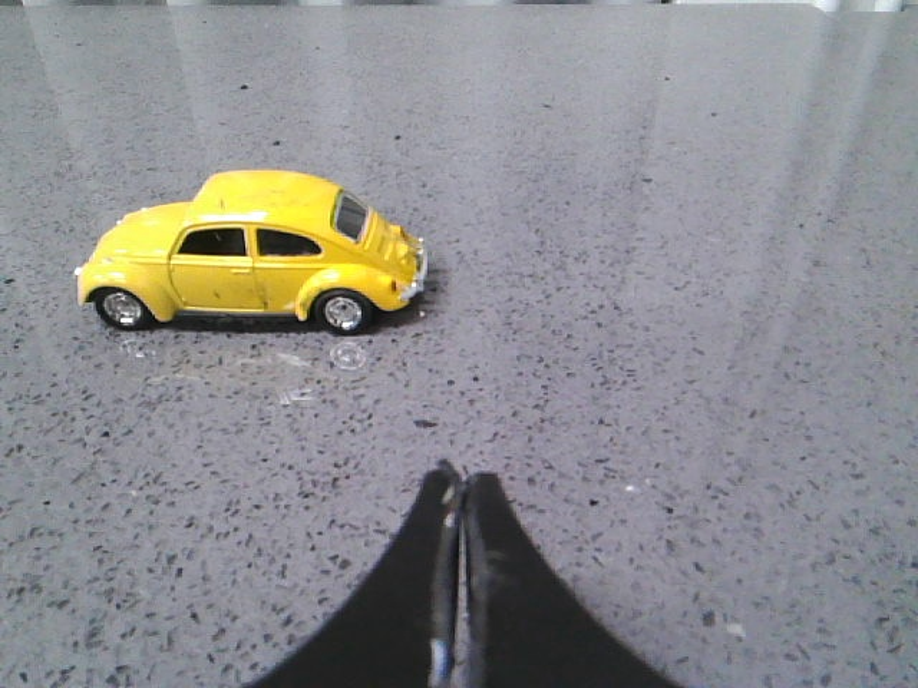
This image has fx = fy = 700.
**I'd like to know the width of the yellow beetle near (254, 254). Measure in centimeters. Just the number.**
4.8

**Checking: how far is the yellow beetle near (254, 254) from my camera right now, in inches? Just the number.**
8.5

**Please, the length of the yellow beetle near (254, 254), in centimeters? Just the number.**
10.8

